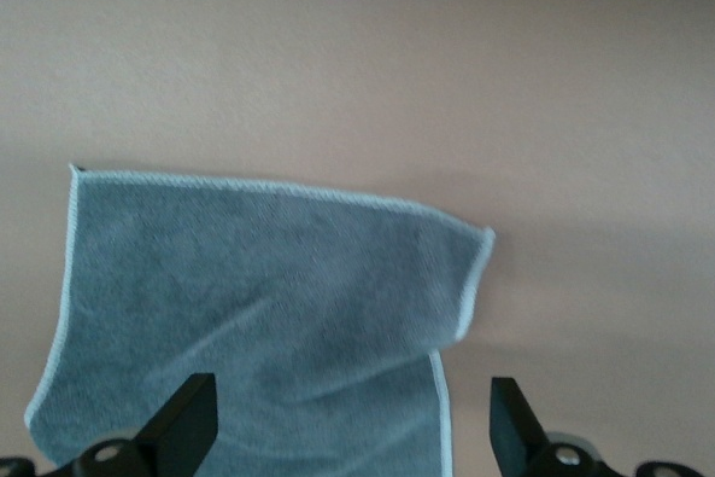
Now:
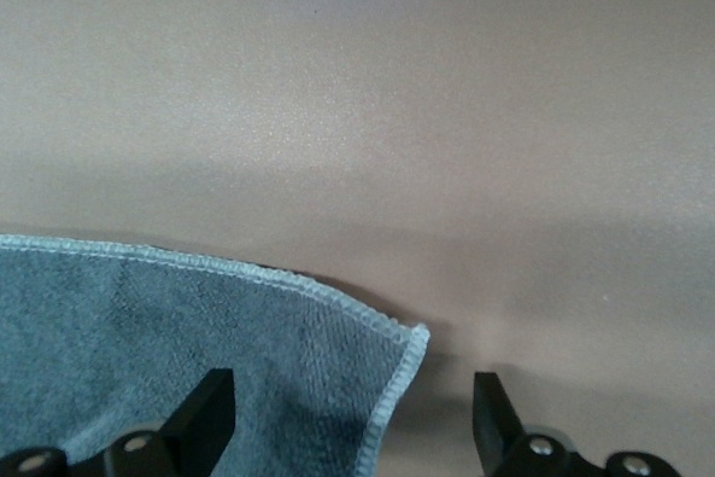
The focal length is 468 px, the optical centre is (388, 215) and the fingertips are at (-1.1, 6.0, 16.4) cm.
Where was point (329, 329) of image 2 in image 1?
[431, 235]
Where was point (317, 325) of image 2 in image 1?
[422, 233]
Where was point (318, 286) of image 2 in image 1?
[422, 207]
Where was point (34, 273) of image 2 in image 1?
[206, 204]
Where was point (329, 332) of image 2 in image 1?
[431, 238]
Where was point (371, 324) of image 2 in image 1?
[459, 229]
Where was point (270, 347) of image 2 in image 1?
[385, 250]
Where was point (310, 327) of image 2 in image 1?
[416, 235]
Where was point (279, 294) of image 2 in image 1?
[392, 213]
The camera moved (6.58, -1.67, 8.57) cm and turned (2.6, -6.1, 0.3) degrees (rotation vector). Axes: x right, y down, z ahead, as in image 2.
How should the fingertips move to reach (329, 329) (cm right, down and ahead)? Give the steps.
Match in image 1: (431, 235)
Lens distortion: small
Without the rotation = (431, 235) rotated by (-2.6, 6.1, -0.3) degrees = (482, 256)
Shift in x = 482 - 329 = 153 px
Pixels from centre = 482 - 388 = 94 px
Depth = (focal length * move right - pixels from centre * move ahead) / shift = (468 * 6.58 - 94 * 8.57) / 153 = (3079.44 - 805.58) / 153 = 2273.86 / 153 = 14.9 cm
Right of the camera = (x - centre x) * depth / focal length = (329 - 388) * 14.9 / 468 = -1.9 cm
Down from the camera = (y - centre y) * depth / focal length = (329 - 215) * 14.9 / 468 = 3.6 cm
From the fingertips = (right, down, depth) - fingertips = (-1.9, 3.6, 14.9) - (-1.1, 6.0, 16.4) = (-0.8, -2.4, -1.5) cm
Is that point where the fingertips would close? no
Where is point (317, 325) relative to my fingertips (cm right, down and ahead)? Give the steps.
Match in image 1: (422, 233)
Lens distortion: small
Without the rotation = (422, 233) rotated by (-2.6, 6.1, -0.3) degrees = (473, 254)
Shift in x = 473 - 317 = 156 px
Pixels from centre = 473 - 388 = 85 px
Depth = (focal length * move right - pixels from centre * move ahead) / shift = (468 * 6.58 - 85 * 8.57) / 156 = (3079.44 - 728.45) / 156 = 2350.99 / 156 = 15.1 cm
Right of the camera = (x - centre x) * depth / focal length = (317 - 388) * 15.1 / 468 = -2.3 cm
Down from the camera = (y - centre y) * depth / focal length = (325 - 215) * 15.1 / 468 = 3.5 cm
From the fingertips = (right, down, depth) - fingertips = (-2.3, 3.5, 15.1) - (-1.1, 6.0, 16.4) = (-1.2, -2.5, -1.3) cm
Is that point where the fingertips would close? no
